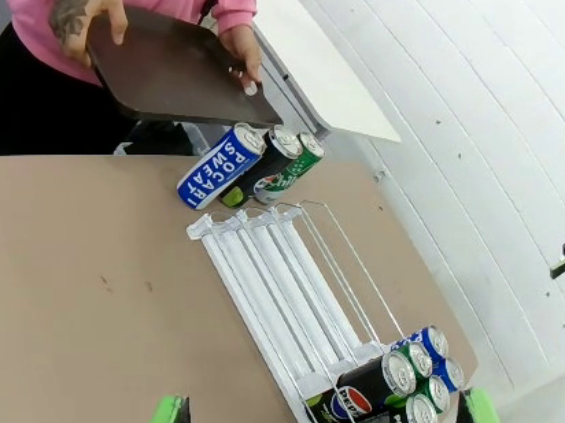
[request] How far off is pixel (0, 407) from pixel (132, 353)? Use m.
[reply] roughly 0.15 meters
[request] The dark tray @ (176, 66) and pixel (413, 23): distance? Use m.
[reply] roughly 1.53 meters
[request] How far from the camera would you say pixel (0, 407) is? Use m.
[reply] roughly 0.35 meters
[request] distance camera the dark tray @ (176, 66)
Use m.
[reply] roughly 0.81 meters
[request] Distance of pixel (132, 353) from the lens? Use m.
[reply] roughly 0.48 meters
[request] Figure out whether pixel (391, 86) or pixel (561, 39) is nearer the camera.
[reply] pixel (561, 39)
[request] Depth reading at pixel (450, 292)? Use m.
[reply] roughly 2.06 meters
